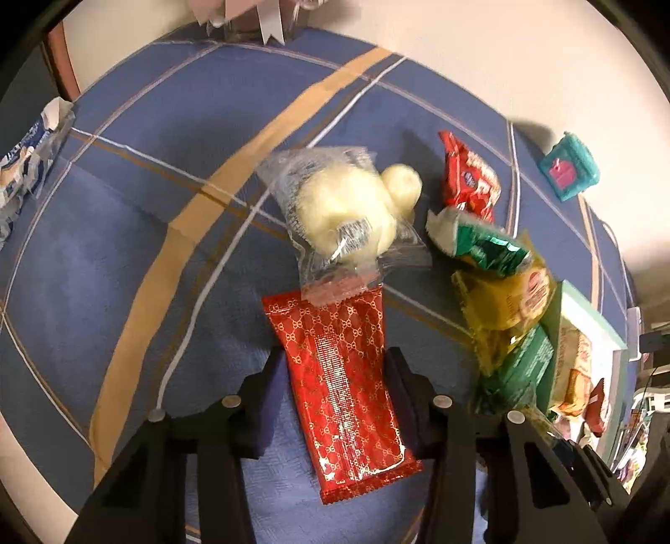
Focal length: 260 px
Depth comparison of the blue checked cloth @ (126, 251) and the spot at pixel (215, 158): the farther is the spot at pixel (215, 158).
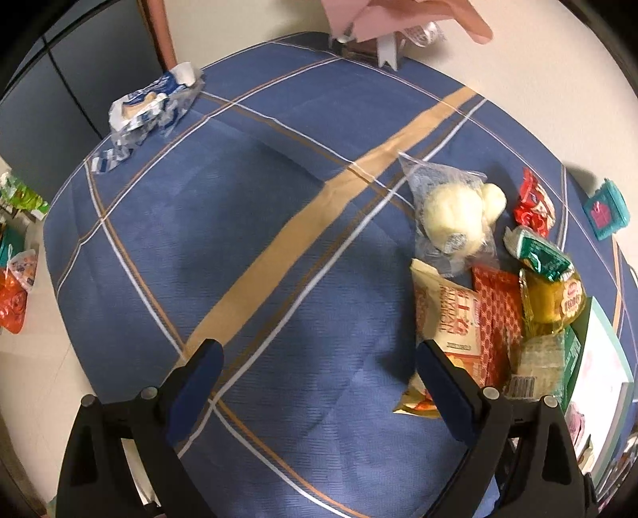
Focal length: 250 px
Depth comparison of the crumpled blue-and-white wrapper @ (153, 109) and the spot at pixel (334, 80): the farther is the spot at pixel (334, 80).
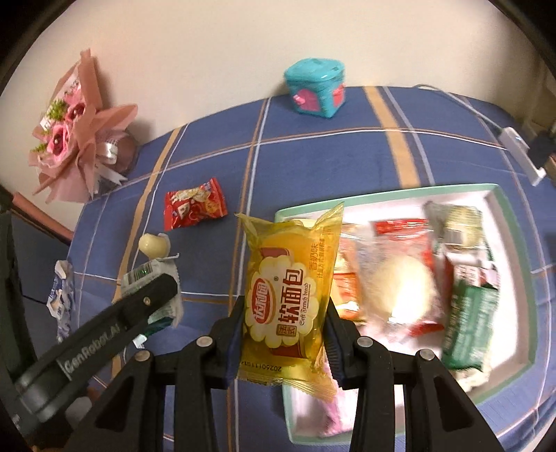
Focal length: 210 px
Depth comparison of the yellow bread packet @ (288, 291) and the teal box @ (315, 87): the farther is the teal box.
